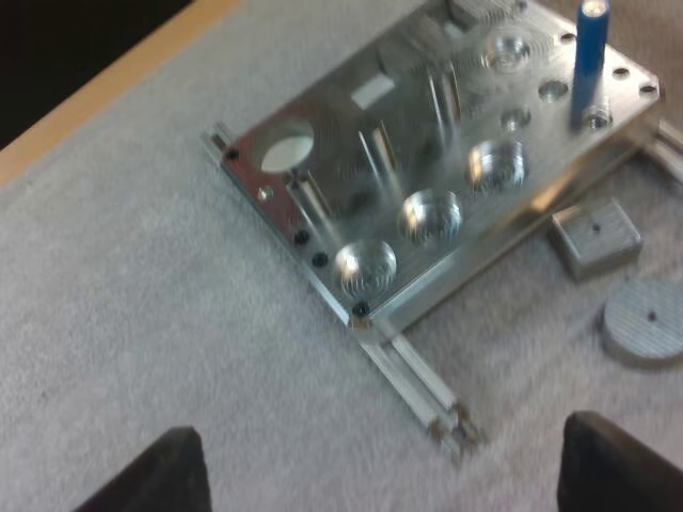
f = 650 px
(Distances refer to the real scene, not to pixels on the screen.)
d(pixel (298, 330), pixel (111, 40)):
47.8 centimetres.
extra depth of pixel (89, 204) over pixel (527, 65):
12.8 centimetres.
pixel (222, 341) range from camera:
46.5 centimetres.
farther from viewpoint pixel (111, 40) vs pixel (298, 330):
Pixel (111, 40).
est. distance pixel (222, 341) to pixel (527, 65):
28.2 centimetres.
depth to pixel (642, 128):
41.2 centimetres.
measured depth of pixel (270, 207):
43.5 centimetres.
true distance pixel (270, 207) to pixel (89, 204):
21.4 centimetres.
